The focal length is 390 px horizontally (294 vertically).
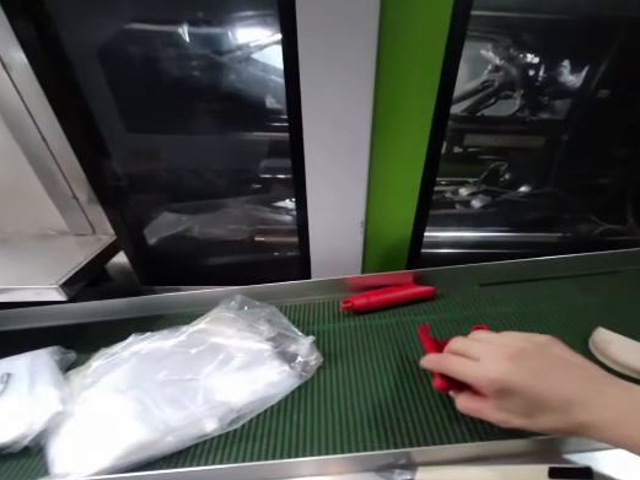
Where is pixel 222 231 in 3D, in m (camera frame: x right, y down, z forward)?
(-0.190, -0.015, 0.824)

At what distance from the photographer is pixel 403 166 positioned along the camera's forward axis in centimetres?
55.8

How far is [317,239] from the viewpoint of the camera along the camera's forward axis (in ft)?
1.94

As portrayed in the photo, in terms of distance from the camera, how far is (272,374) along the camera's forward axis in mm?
385

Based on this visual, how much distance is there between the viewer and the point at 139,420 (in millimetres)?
340

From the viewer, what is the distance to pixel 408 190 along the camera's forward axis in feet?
1.90

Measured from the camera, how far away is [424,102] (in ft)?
1.70

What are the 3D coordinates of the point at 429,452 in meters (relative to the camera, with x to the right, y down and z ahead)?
(0.086, 0.221, 0.263)

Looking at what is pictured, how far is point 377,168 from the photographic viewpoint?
0.56 m

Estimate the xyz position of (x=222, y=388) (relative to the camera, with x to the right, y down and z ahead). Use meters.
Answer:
(-0.099, 0.197, 0.372)

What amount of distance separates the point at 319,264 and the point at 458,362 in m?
0.37

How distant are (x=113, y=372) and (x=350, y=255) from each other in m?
0.37

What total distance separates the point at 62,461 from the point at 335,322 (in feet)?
1.02

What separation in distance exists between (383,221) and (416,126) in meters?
0.17

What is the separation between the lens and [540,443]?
0.855 feet

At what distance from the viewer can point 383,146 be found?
54.5cm
